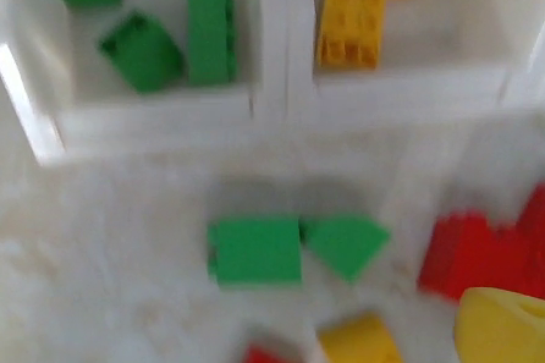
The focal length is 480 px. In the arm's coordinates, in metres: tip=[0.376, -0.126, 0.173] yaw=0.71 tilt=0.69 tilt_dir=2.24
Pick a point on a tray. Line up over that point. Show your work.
Tray: at (159, 121)
Where the gripper would land: (202, 271)
Error right in the picture ≈ -0.021 m
Error up in the picture ≈ 0.069 m
Picture right, in the arm's axes = (cos(yaw), sin(yaw)) = (cos(0.71), sin(0.71)) = (0.758, 0.652)
Picture up, in the arm's axes = (-sin(yaw), cos(yaw)) = (-0.652, 0.758)
Move = error right × picture right + error up × picture up = -0.021 × (0.758, 0.652) + 0.069 × (-0.652, 0.758) = (-0.061, 0.039) m
Target = tip + move = (0.376, -0.126) + (-0.061, 0.039) = (0.315, -0.087) m
Distance to move = √((-0.061)² + 0.039²) = 0.072 m
Lined up before the move (within 0.02 m)? 0.072 ≥ 0.02, so no
